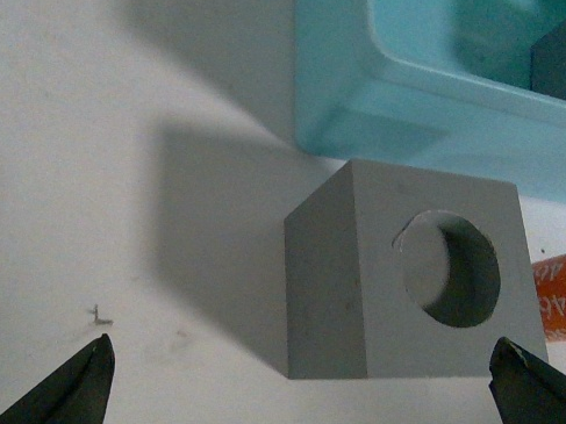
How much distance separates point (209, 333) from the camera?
23.1 centimetres

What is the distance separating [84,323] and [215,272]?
0.070 m

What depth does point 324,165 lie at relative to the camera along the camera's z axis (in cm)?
29.3

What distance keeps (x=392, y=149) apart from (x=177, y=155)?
0.122 metres

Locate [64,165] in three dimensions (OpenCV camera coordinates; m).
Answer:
(-0.113, -0.024, 0.235)

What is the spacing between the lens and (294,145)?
0.290 m

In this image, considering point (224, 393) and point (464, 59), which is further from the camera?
point (464, 59)

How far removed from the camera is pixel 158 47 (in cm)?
28.0

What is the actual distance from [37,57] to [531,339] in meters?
0.281

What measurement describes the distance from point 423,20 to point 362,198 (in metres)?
0.239

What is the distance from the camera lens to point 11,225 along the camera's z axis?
0.215m

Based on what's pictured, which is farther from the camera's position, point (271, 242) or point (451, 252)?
point (271, 242)

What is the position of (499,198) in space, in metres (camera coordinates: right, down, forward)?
(0.098, -0.006, 0.217)

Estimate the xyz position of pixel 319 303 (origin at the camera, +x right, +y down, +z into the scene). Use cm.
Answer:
(1.6, 4.2, 21.1)

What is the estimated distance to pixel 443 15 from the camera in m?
0.380

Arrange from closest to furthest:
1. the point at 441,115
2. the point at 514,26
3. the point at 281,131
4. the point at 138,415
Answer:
the point at 138,415 < the point at 441,115 < the point at 281,131 < the point at 514,26

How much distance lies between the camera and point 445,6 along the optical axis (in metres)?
0.385

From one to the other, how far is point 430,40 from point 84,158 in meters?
0.269

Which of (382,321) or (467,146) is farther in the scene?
(467,146)

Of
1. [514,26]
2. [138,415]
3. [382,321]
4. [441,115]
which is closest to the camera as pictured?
[382,321]

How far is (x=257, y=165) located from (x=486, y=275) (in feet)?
0.448

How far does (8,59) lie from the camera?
0.244m

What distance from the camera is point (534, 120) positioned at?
226 millimetres
